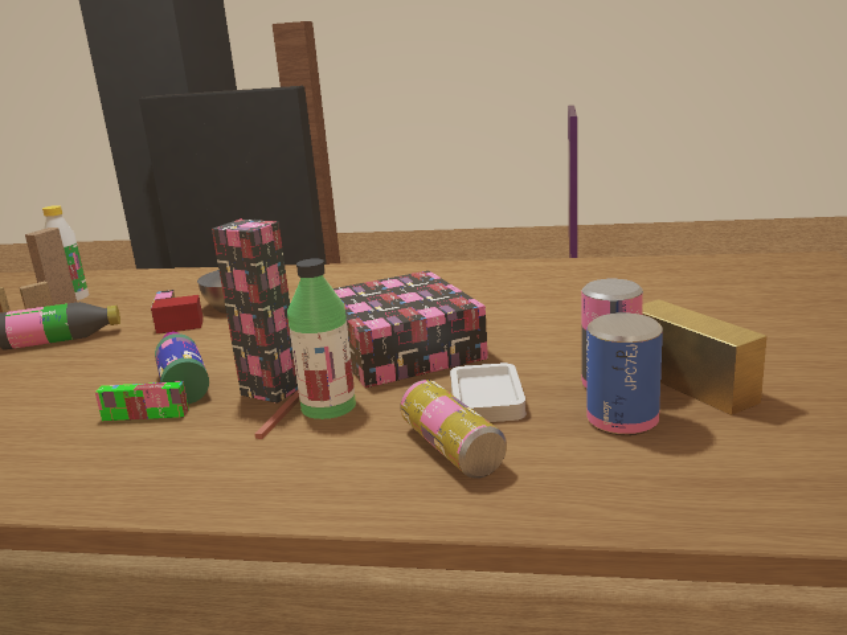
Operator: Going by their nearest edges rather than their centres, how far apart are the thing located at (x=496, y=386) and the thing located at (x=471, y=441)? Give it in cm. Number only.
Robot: 0.8
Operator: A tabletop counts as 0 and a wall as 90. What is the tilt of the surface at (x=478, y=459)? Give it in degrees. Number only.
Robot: 90
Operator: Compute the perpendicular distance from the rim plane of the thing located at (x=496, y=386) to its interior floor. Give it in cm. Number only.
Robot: 1.2
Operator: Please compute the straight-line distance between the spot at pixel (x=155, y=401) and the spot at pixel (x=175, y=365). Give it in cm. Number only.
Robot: 4.8
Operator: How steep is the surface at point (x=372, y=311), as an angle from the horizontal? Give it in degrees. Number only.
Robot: 0
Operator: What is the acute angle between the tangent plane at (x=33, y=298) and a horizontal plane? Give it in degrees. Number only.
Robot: 90
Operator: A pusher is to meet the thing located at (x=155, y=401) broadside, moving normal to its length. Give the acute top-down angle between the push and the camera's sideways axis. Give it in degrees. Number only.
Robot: 86
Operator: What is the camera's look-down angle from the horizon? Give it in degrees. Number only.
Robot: 20
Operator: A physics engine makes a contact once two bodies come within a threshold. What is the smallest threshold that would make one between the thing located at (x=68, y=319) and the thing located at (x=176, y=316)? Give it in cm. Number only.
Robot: 5.6
